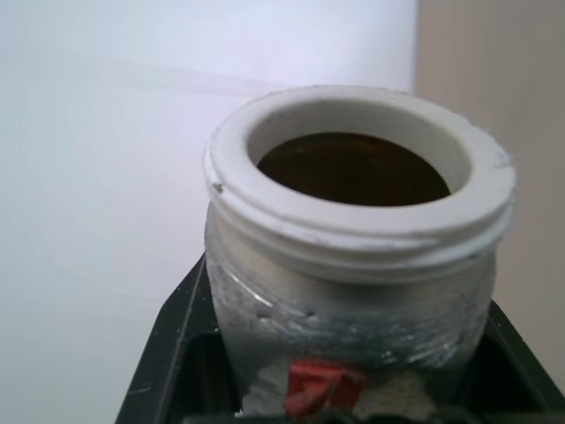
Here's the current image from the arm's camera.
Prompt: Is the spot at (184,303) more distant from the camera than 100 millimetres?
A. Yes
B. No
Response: B.

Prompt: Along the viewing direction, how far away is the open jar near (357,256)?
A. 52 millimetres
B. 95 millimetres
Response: A.

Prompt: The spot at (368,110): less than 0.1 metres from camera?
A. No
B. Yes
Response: B.

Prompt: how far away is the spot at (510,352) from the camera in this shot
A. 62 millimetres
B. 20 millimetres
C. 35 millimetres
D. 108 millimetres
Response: A.

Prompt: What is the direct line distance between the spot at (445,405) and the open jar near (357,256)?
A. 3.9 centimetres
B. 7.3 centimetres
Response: A.

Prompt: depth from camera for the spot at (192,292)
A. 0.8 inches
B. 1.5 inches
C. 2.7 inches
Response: C.

